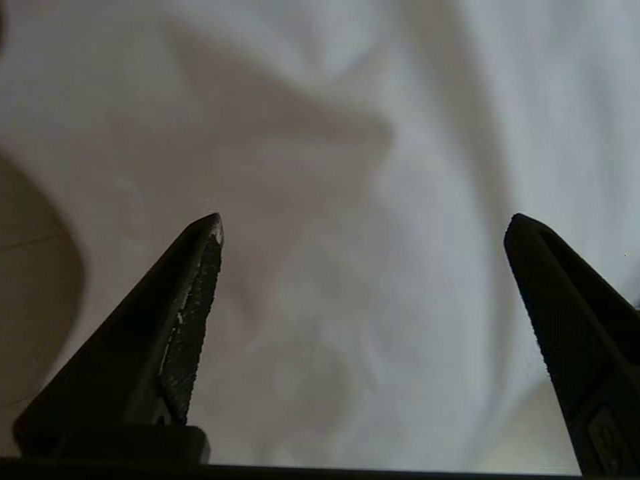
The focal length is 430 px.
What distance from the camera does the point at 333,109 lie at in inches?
6.49

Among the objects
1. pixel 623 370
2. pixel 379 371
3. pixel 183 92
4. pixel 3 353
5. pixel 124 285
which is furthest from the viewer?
pixel 3 353

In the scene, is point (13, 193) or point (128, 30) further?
point (13, 193)

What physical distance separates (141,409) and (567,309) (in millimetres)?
88

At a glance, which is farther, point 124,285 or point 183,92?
point 124,285

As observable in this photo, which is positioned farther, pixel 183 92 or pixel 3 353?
pixel 3 353

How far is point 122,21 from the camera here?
17.2cm

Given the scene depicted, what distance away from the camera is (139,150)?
195mm

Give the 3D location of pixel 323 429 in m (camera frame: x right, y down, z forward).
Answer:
(0.001, 0.069, 0.157)

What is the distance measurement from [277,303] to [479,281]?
0.09m

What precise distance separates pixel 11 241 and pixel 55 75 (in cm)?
50.0

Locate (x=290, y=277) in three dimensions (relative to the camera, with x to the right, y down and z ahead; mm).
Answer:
(-11, 14, 168)

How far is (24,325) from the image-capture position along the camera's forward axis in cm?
57.7

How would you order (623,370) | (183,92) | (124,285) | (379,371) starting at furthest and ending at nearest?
(124,285)
(183,92)
(379,371)
(623,370)

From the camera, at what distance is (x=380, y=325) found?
16.0cm

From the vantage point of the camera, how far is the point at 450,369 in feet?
0.57

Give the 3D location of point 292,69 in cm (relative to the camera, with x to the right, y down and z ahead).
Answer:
(-1.0, -6.4, 16.2)

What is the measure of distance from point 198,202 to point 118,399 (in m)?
0.14

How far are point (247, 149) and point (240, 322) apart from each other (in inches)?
2.79

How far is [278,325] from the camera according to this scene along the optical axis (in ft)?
0.55

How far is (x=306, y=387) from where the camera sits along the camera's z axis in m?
0.16

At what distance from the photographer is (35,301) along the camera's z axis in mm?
590
